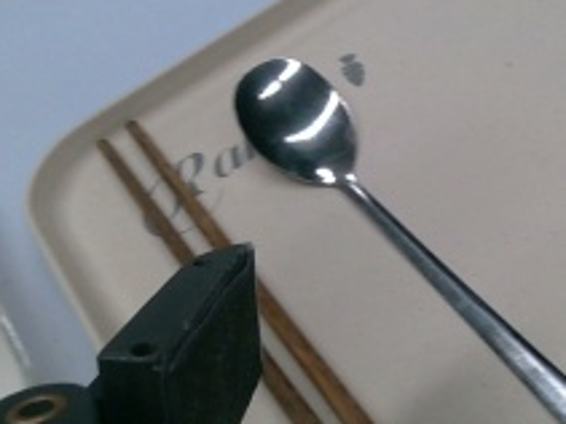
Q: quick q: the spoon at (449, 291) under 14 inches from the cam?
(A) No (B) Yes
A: (B)
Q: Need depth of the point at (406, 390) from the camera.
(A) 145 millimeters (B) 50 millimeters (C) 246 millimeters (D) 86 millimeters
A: (A)
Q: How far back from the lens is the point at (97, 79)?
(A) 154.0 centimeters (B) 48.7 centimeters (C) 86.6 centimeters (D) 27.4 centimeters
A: (D)
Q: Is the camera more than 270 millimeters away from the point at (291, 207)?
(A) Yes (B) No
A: (B)
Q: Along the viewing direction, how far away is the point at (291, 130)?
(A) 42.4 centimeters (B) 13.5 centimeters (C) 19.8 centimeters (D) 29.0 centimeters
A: (C)
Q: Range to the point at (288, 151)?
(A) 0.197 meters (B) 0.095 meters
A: (A)
